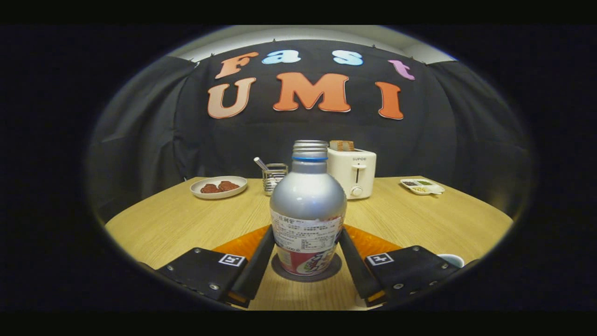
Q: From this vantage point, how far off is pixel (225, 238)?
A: 24.2 cm.
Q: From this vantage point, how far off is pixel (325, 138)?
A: 72.9 cm.
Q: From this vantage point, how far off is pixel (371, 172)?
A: 40.9 cm.
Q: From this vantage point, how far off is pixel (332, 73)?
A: 61.4 cm.
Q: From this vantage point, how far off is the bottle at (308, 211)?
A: 9.9 cm.
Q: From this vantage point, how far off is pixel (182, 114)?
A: 69.3 cm.
